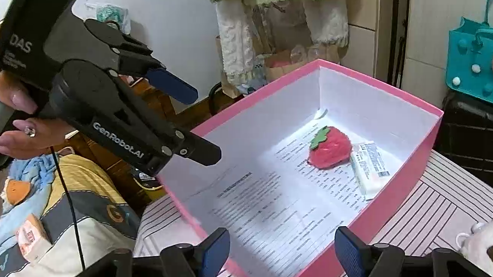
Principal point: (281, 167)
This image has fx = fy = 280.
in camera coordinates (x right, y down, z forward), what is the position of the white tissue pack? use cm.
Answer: [11.3, 0.0, 35.1]
